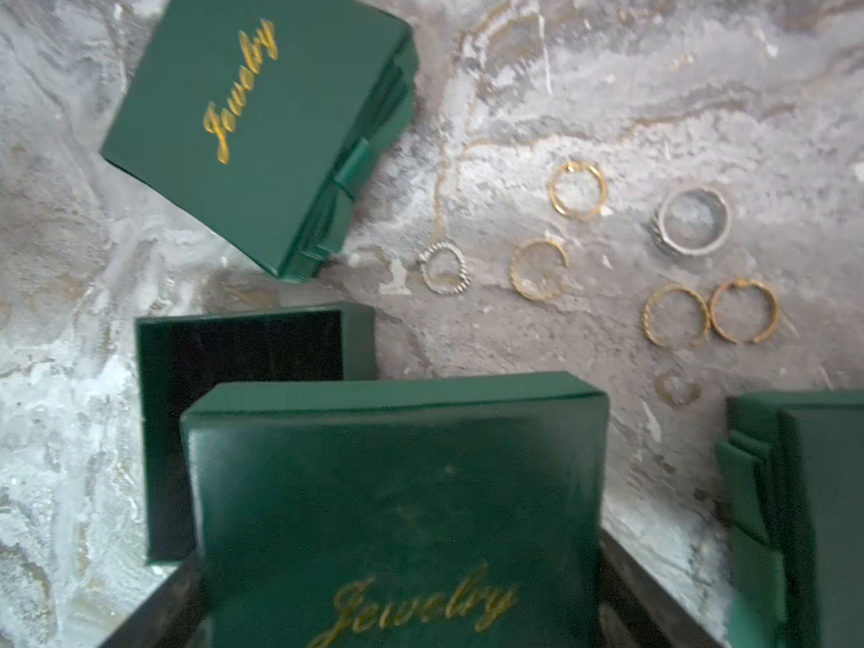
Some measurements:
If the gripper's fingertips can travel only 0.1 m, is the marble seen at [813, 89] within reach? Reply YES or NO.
NO.

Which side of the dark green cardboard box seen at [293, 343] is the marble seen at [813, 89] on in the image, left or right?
right

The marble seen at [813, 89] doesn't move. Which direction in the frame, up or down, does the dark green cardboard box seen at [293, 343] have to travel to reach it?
up

